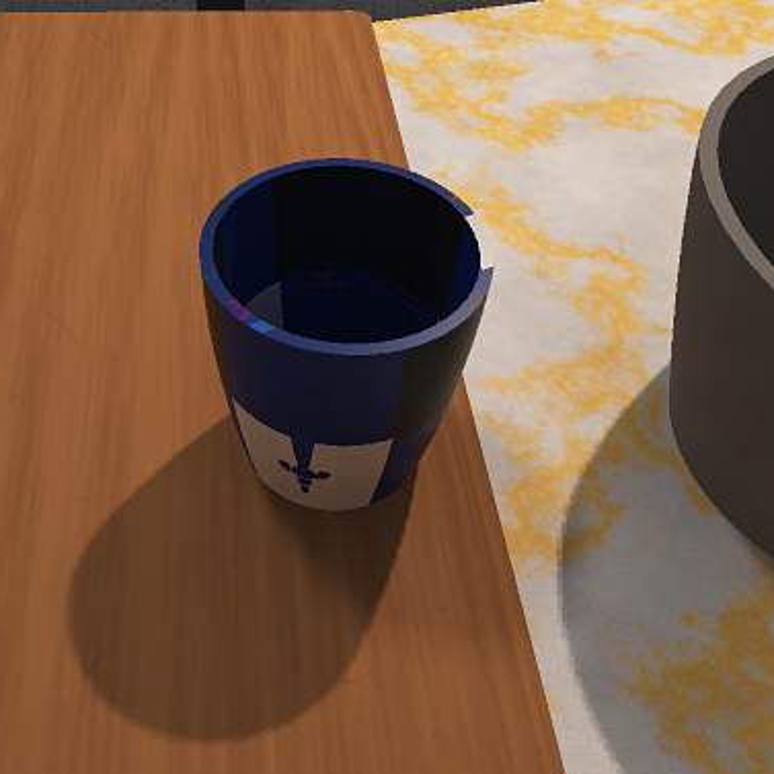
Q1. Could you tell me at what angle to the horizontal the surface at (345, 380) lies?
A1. Approx. 89°

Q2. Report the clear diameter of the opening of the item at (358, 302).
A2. Approx. 69 mm

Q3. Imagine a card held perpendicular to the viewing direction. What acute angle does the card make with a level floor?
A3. Approx. 41°

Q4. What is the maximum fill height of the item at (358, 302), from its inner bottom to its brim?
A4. Approx. 75 mm

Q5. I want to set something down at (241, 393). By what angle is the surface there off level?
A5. Approx. 84°

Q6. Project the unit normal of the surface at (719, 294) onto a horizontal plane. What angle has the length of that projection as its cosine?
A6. Approx. 12°

